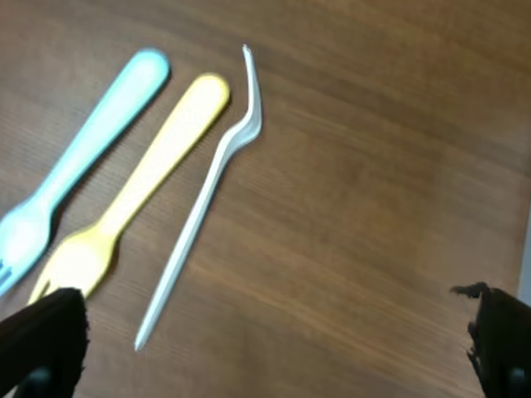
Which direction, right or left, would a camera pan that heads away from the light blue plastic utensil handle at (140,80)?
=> right
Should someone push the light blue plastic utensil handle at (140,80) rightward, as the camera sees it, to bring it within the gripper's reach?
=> yes
